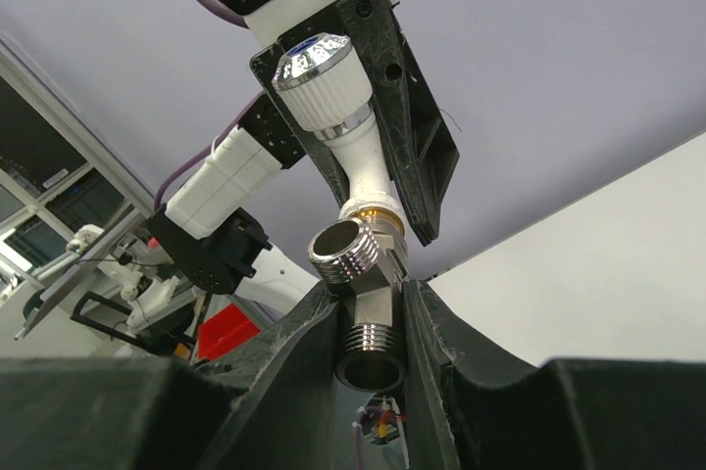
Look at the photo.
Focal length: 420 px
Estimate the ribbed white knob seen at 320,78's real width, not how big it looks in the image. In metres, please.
0.035 m.
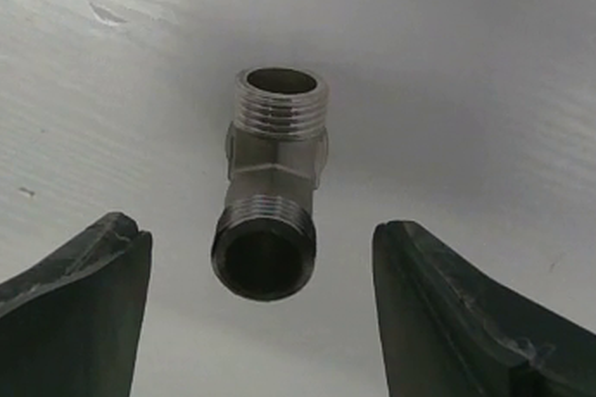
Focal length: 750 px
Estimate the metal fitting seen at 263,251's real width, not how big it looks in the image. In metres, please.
0.019 m.
